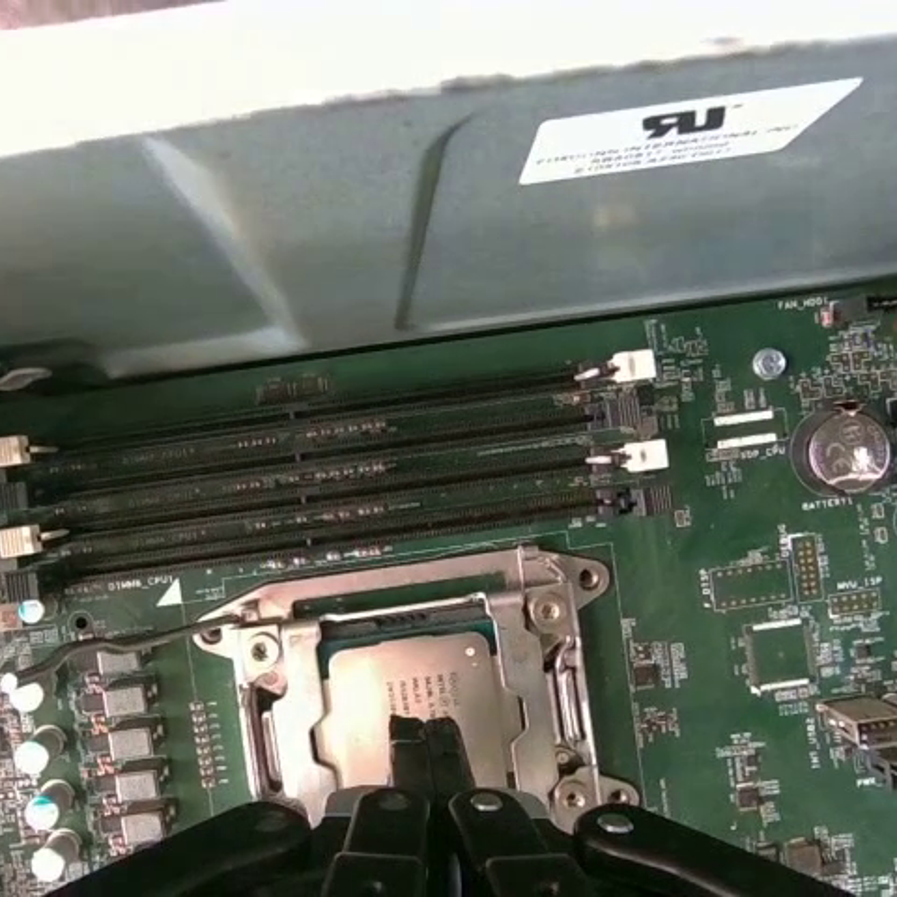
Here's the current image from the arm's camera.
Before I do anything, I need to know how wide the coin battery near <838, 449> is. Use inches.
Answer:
0.9 inches
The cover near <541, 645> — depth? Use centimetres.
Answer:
17.6 centimetres
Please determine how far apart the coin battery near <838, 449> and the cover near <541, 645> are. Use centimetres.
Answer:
8.7 centimetres
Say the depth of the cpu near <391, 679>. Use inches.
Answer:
6.8 inches
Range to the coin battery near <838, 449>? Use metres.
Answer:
0.178 metres
